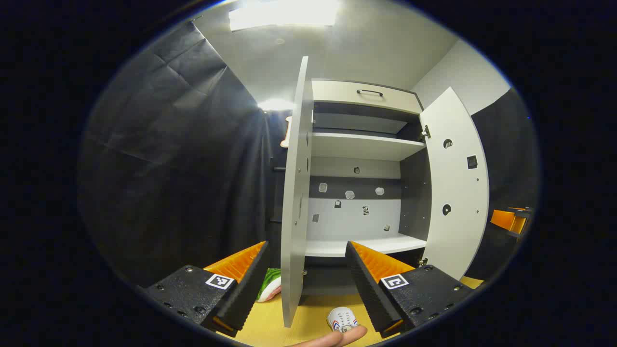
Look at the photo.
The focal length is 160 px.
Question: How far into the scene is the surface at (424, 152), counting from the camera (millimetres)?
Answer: Approx. 466 mm.

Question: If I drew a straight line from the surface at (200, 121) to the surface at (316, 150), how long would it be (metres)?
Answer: Approx. 0.527 m.

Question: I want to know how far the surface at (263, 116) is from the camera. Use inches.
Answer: Approx. 42.0 in.

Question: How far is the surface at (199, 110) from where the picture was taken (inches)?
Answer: Approx. 18.6 in.

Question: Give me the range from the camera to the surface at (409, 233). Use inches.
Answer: Approx. 20.2 in.

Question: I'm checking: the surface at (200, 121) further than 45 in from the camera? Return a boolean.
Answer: False

